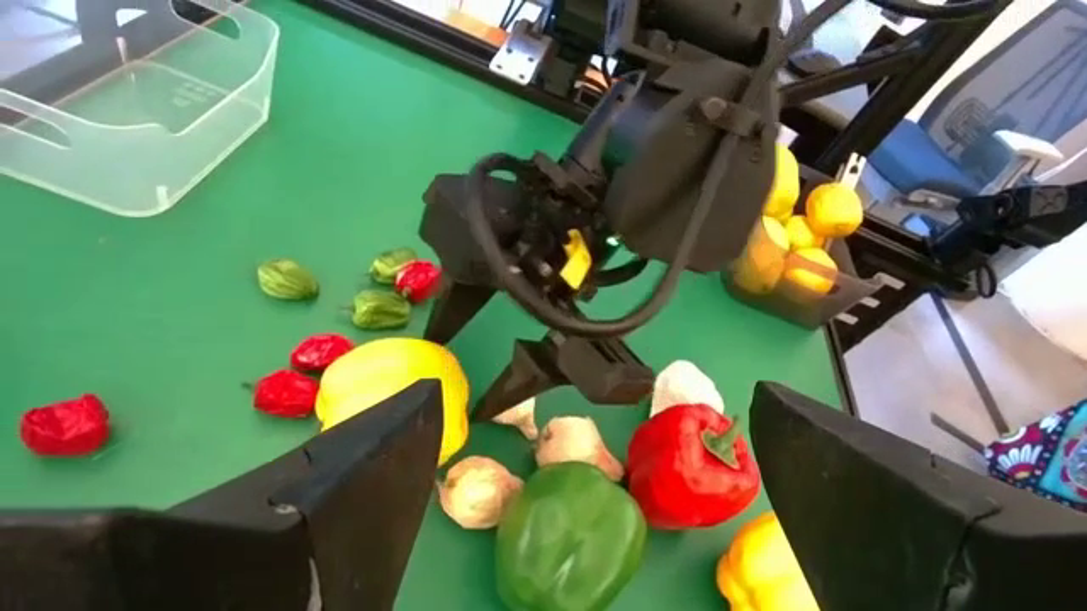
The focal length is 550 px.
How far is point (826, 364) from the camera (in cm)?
56.4
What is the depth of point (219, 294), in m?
0.369
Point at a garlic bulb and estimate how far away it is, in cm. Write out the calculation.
Location: (481, 486)
Edge pixels: (455, 521), (497, 462)
Size in the image = sqrt((497 - 455)^2 + (521 - 462)^2) = 72 px
Physical size: about 4.1 cm
Depth = focal length * physical size / size in the image = 550 * 4.1 / 72 = 31.3 cm
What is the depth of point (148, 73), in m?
0.474
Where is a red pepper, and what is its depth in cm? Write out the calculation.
Location: (692, 469)
Edge pixels: (662, 411), (714, 524)
Size in the image = sqrt((714 - 662)^2 + (524 - 411)^2) = 124 px
Physical size: about 7.2 cm
Depth = focal length * physical size / size in the image = 550 * 7.2 / 124 = 31.9 cm
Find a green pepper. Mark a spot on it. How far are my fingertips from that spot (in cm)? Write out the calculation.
Where the fingertips would meet: at (599, 407), depth: about 11.0 cm
Green pepper: at (571, 526), depth: about 28.1 cm
Ahead = object depth - fingertip depth = 28.1 - 11.0 = 17.1 cm
Right of the fingertips: about 0.2 cm
Down from the fingertips: about 9.2 cm
Distance = sqrt(ahead^2 + right^2 + down^2) = sqrt(17.1^2 + 0.2^2 + 9.2^2) = 19.4 cm
